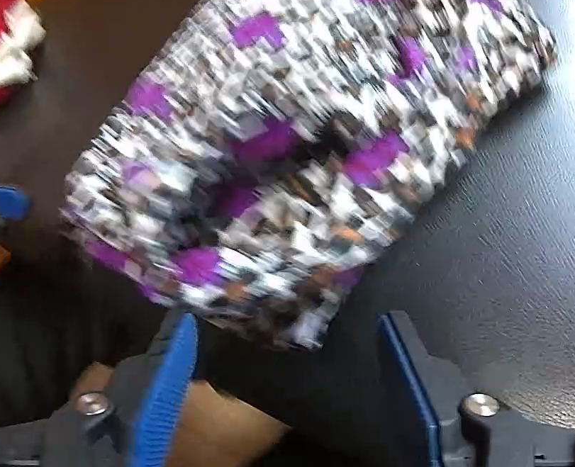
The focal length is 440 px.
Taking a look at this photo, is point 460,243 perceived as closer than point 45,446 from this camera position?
No

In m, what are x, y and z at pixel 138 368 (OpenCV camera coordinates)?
(-0.034, 0.032, 0.093)

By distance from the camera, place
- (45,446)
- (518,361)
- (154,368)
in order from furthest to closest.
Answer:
1. (518,361)
2. (154,368)
3. (45,446)

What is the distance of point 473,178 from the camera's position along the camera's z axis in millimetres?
226

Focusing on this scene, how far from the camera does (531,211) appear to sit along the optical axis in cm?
20.6

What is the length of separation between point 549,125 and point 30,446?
0.928 feet

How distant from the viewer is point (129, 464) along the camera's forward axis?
6.8 centimetres

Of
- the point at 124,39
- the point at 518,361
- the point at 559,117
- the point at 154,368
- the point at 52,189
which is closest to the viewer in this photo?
the point at 154,368

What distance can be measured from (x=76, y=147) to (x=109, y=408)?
1.234 feet

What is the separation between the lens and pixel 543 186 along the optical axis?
0.687 feet

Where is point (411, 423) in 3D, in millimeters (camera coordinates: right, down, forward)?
(27, 42, 86)

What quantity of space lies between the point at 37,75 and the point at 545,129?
0.66m

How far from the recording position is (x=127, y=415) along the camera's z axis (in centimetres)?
7.8

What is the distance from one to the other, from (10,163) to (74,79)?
137mm

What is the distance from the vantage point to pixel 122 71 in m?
0.44

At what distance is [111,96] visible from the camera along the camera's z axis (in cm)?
41.9

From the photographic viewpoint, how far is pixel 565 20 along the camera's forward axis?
10.33 inches

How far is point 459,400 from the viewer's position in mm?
83

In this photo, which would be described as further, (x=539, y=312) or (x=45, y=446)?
(x=539, y=312)

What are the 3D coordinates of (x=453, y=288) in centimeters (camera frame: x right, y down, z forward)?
(8.1, 2.8, 20.2)

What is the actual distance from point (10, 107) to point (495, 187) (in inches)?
24.90

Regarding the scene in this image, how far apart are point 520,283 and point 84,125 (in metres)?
0.41

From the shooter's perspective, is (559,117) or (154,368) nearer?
(154,368)
